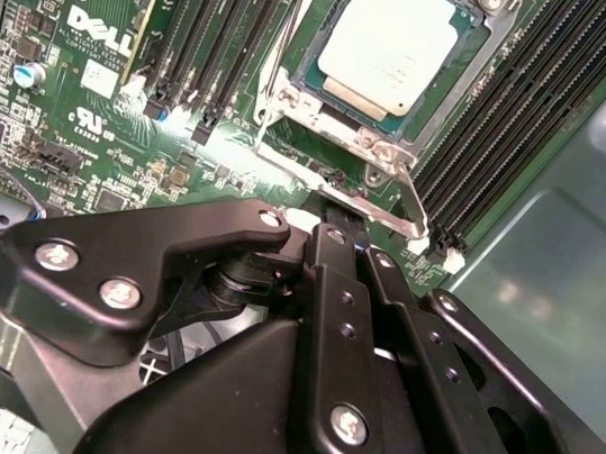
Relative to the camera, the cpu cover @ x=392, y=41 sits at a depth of 17 centimeters.
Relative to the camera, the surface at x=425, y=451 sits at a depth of 8 centimeters.
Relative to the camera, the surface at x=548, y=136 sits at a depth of 19 centimeters.
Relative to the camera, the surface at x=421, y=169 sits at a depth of 20 centimeters.
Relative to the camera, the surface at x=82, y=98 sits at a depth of 19 centimeters.
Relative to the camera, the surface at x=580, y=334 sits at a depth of 15 centimeters.
